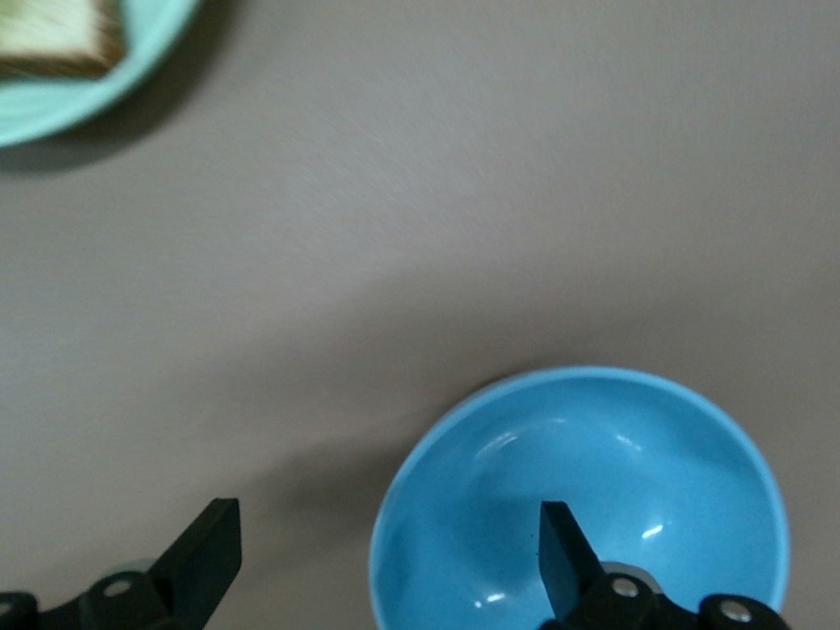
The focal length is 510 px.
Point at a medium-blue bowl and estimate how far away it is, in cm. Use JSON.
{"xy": [672, 495], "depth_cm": 19.1}
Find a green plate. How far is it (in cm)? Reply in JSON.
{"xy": [40, 108], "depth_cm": 17.6}
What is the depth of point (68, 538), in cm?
21.3
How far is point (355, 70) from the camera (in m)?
0.191
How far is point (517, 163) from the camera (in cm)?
19.6
